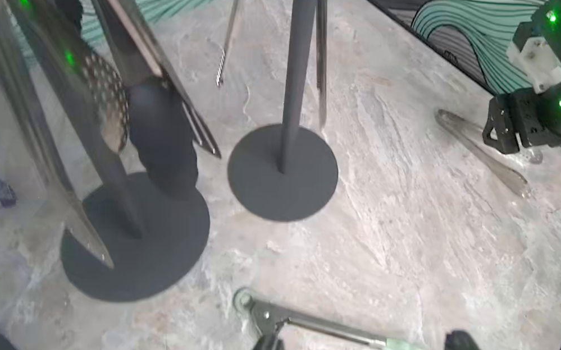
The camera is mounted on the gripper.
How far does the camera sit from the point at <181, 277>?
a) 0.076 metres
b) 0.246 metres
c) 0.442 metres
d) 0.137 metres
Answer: c
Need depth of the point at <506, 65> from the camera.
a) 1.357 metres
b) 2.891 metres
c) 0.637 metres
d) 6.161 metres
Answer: c
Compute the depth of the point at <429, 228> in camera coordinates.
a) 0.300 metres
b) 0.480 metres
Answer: b
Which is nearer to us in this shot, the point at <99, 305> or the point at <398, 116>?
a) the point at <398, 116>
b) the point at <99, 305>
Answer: b
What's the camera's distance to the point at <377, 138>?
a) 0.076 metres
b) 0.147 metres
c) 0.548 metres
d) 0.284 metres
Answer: c
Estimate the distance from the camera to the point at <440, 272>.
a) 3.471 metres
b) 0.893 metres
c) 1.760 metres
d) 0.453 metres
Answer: d
